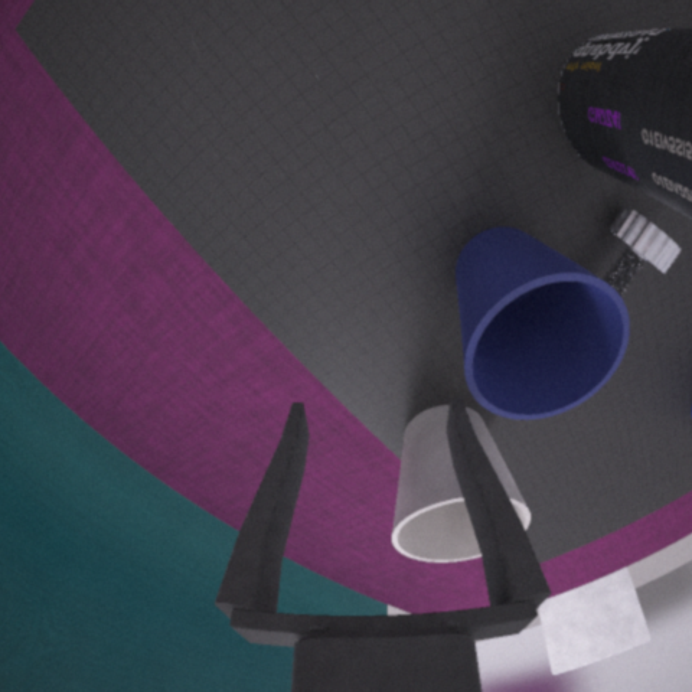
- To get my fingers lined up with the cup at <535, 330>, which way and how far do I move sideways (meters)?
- 0.082 m right
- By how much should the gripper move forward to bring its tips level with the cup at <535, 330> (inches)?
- about 1.6 in
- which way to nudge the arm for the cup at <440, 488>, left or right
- right
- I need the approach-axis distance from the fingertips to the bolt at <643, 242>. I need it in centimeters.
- about 3.6 cm
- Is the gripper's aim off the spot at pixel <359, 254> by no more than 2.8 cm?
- no
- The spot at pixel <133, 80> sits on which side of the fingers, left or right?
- left
